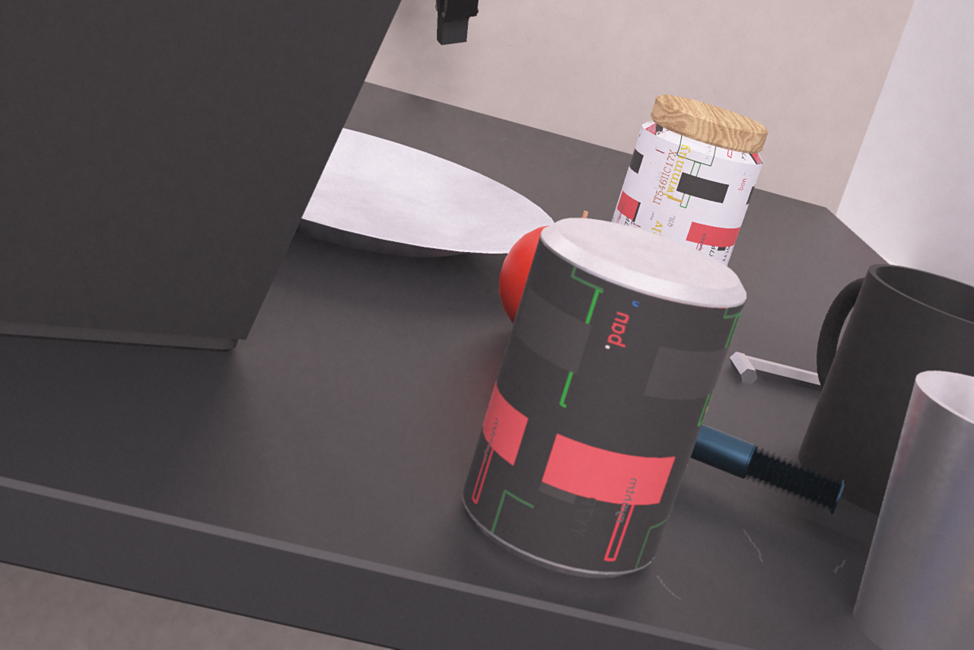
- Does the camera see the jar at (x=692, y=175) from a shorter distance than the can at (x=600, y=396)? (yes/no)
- no
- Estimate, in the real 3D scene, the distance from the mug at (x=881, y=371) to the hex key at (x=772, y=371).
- Estimated: 156 mm.
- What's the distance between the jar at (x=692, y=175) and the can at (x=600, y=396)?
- About 377 mm, straight-line.
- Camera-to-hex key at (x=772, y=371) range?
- That's 763 mm.
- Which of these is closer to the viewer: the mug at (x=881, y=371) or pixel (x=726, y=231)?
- Should be the mug at (x=881, y=371).
